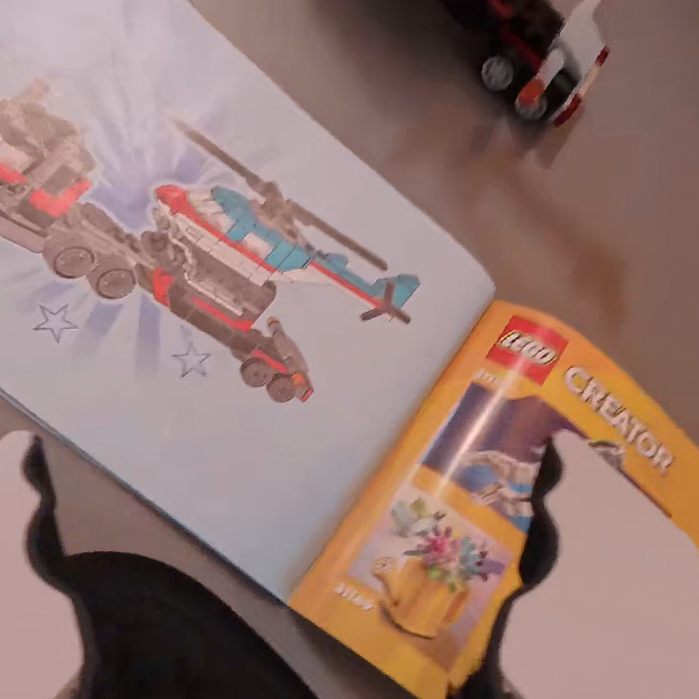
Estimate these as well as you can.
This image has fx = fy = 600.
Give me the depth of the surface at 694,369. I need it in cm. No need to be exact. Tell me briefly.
The surface at 694,369 has a depth from the camera of 25 centimetres.

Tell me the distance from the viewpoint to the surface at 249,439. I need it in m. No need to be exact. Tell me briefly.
Relative to the camera, the surface at 249,439 sits at a depth of 0.17 metres.

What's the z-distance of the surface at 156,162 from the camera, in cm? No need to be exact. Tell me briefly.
The surface at 156,162 is at a depth of 19 centimetres.

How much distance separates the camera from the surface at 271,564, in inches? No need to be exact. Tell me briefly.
The surface at 271,564 sits 6 inches from the camera.

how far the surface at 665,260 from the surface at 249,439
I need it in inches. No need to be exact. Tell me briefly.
From the surface at 665,260 to the surface at 249,439 it is 7 inches.

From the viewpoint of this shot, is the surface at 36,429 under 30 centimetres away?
yes

